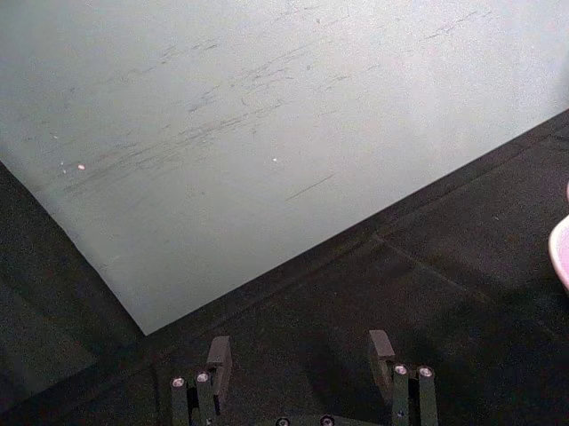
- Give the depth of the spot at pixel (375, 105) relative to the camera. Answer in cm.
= 75.9
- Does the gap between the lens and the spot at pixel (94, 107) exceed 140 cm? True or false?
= false
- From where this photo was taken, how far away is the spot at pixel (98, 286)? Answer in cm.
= 63.5
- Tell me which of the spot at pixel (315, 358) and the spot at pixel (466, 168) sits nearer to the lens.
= spot at pixel (315, 358)
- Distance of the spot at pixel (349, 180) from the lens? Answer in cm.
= 79.3
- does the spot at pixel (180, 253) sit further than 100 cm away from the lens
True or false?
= false
